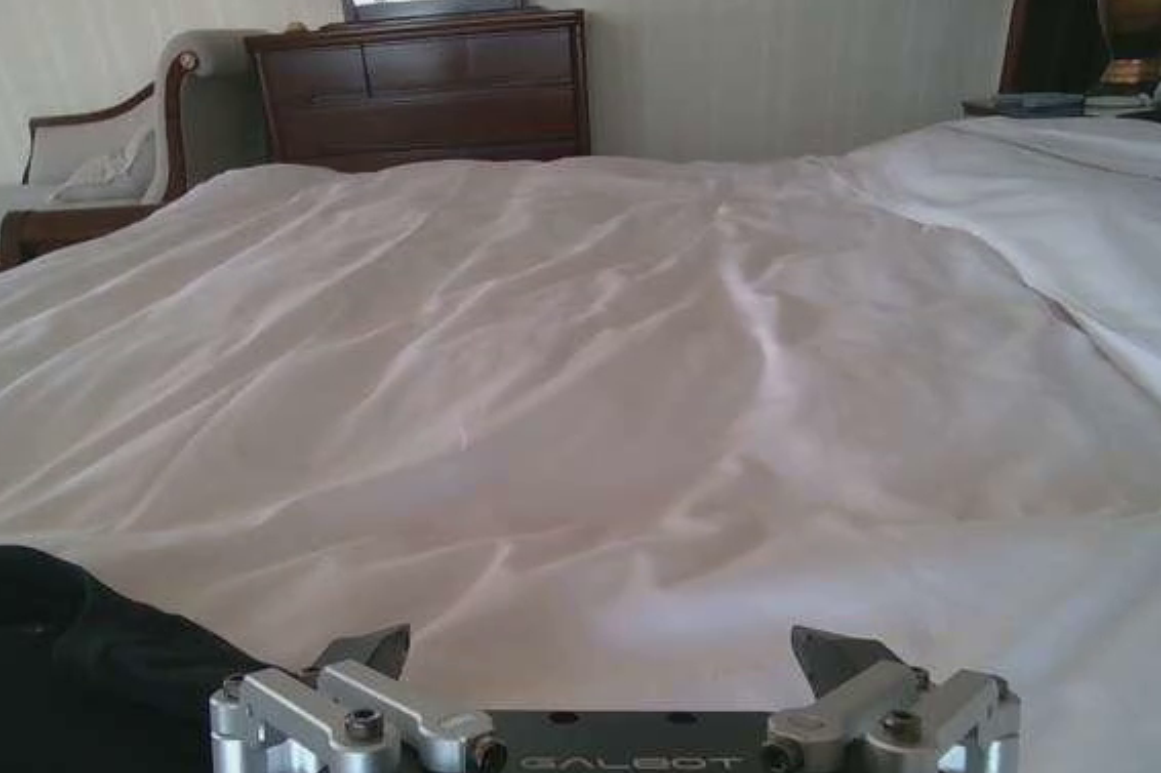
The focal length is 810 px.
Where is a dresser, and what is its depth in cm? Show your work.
Location: (362, 97)
Edges: (265, 102), (586, 81)
Size in pixels = √((586 - 265)² + (102 - 81)²) = 322 px
Actual size ≈ 112.6 cm
Distance = focal length · actual size / size in pixels = 810 · 112.6 / 322 = 283.2 cm
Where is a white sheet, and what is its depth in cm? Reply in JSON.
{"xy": [599, 421], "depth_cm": 49.7}
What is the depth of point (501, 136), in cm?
281.4
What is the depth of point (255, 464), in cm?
47.6
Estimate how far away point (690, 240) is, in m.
0.902
